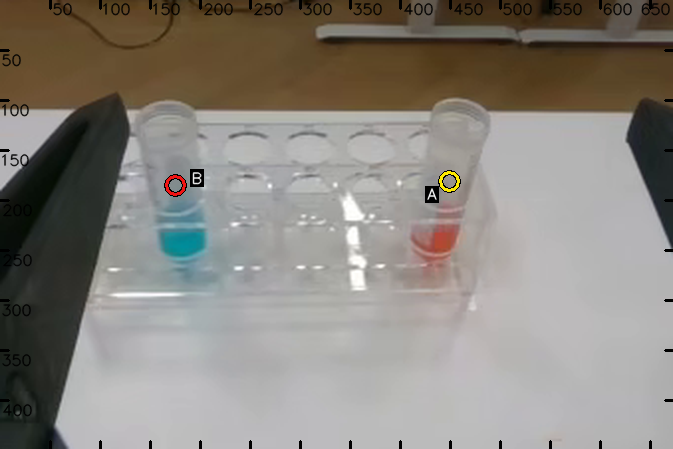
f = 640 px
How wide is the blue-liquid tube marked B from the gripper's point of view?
A gripper closing on the blue-liquid tube marked B needs an opening of about 0.026 metres.

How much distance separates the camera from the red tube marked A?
The red tube marked A appears at a camera distance of 0.338 metres.

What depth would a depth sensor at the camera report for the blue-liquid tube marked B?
The distance from the camera to the blue-liquid tube marked B comes out to 0.332 metres.

